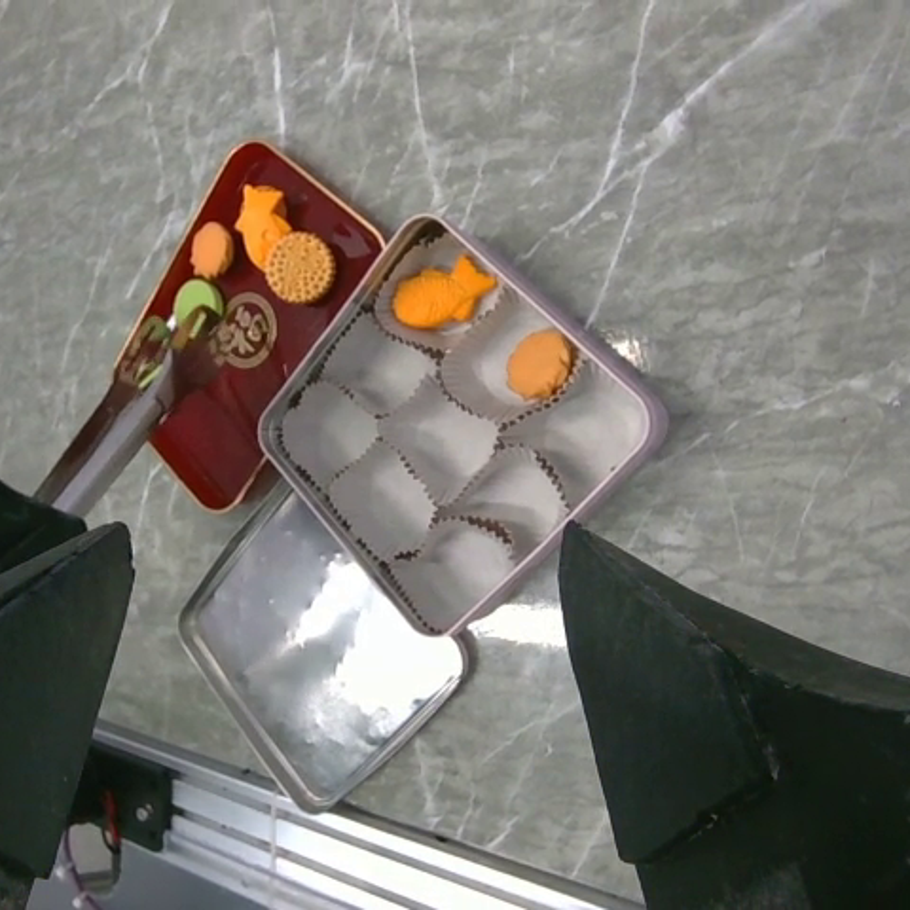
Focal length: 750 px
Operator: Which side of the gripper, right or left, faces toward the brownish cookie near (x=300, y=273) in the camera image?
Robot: left
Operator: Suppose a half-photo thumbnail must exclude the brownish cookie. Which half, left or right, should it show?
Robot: right
